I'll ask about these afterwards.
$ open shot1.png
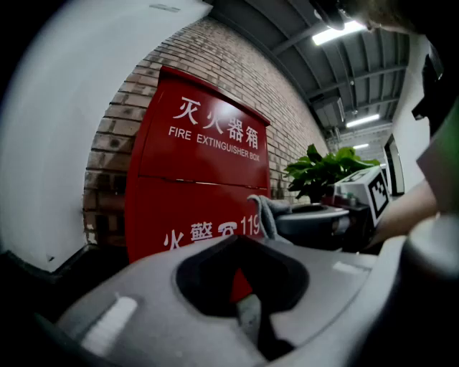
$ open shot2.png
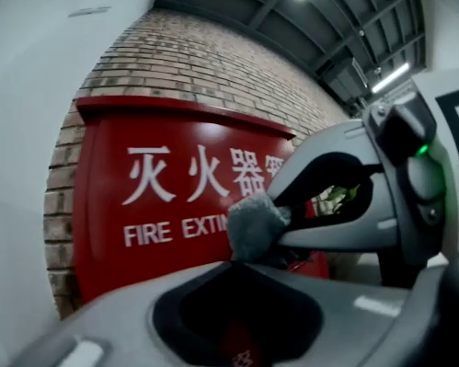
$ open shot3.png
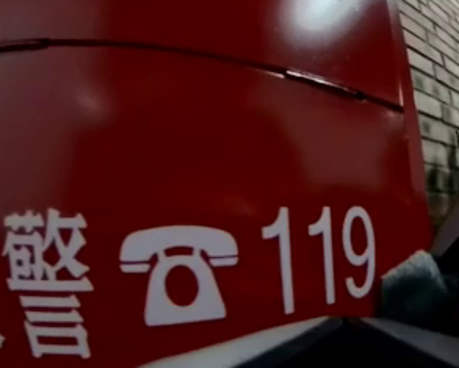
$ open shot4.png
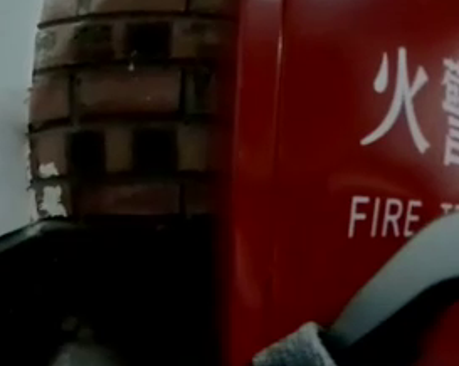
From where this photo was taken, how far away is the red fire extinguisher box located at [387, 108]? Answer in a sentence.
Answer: Measured from the camera, the red fire extinguisher box located at [387, 108] is 10.1 centimetres away.
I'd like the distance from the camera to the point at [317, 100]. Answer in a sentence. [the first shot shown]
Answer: The camera is separated from the point at [317, 100] by 202.9 centimetres.
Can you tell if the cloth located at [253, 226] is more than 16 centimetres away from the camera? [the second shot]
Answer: No
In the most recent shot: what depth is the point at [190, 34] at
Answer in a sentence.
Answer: The camera is separated from the point at [190, 34] by 28.3 centimetres.
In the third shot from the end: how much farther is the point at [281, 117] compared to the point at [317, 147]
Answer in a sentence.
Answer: The camera's distance to the point at [281, 117] is greater than its distance to the point at [317, 147] by 62.2 centimetres.
